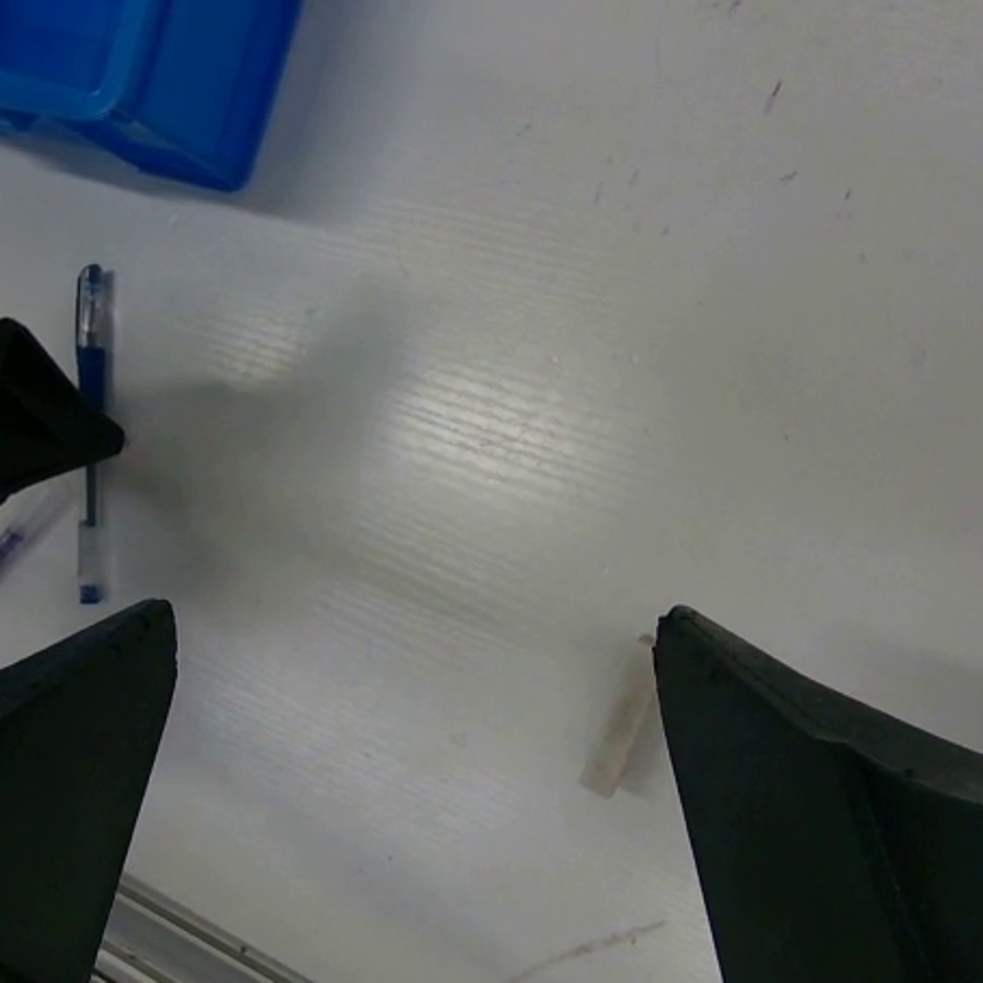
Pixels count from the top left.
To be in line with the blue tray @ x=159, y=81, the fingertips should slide 9.5 cm left.
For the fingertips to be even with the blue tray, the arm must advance 21.9 cm.
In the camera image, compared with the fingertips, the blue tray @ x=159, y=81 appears higher.
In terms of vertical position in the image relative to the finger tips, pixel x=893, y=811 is further down.
